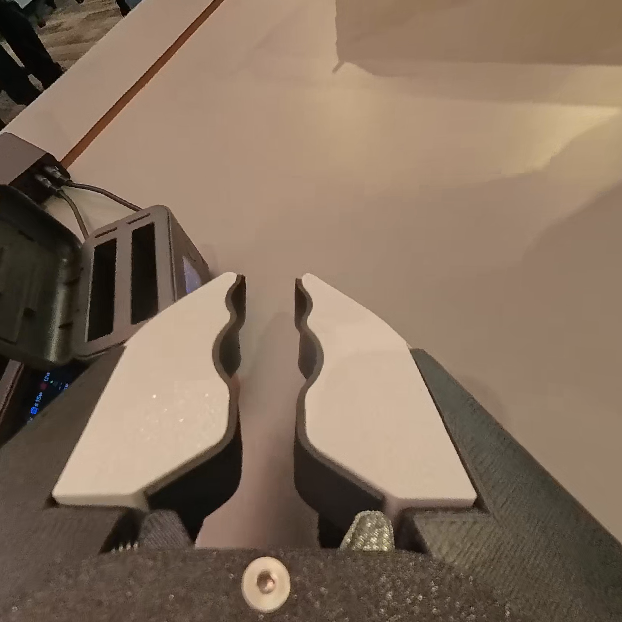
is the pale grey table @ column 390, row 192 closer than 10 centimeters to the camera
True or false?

false

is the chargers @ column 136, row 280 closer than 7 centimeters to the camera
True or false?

false

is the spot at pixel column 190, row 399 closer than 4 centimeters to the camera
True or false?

false

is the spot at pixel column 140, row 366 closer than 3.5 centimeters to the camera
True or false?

false

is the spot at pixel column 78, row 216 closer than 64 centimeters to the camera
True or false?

true

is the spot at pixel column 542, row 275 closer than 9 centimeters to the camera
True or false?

false

